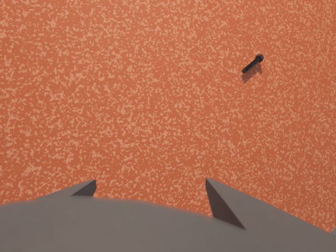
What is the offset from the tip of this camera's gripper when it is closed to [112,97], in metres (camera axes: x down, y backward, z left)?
(-0.064, -0.091, 0.051)

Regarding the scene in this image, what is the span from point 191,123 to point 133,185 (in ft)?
0.316

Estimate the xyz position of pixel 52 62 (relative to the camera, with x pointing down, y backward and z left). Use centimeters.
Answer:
(-6.6, -17.3, 12.0)

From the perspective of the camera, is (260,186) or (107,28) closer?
(107,28)

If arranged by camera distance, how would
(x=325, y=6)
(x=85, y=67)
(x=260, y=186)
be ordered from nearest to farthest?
(x=85, y=67) → (x=260, y=186) → (x=325, y=6)

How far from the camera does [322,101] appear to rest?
24.3 centimetres

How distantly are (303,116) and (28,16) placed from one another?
13.91 inches

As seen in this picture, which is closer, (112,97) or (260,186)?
(112,97)

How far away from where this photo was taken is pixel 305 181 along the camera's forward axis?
0.751 ft

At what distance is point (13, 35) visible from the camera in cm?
16.7

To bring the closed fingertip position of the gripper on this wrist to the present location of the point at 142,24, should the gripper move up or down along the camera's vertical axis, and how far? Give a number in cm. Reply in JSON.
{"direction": "up", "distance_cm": 15.0}

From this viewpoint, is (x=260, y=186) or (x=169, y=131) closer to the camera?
(x=169, y=131)

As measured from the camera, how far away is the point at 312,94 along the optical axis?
0.239 metres

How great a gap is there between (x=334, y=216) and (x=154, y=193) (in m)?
0.260

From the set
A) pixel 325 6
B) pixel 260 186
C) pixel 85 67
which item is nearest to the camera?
pixel 85 67

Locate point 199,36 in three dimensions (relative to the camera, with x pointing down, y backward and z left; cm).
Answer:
(-11.2, -20.9, -4.0)

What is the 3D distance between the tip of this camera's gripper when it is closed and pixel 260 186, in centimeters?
18.3

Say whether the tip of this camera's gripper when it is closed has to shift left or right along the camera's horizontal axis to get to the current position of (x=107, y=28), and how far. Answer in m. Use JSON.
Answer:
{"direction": "left", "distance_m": 0.058}

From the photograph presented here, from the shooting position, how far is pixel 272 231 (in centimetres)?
4.4

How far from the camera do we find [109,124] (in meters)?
0.181

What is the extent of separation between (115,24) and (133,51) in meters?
0.035

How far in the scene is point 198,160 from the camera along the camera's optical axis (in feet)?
0.655

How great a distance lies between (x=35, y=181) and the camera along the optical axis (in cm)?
16.5

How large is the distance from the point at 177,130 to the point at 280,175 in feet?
0.500

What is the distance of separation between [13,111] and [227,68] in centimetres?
24.1

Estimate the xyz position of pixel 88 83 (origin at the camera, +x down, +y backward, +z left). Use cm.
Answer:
(-4.6, -17.9, 8.5)

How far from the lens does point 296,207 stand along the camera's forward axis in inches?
8.81
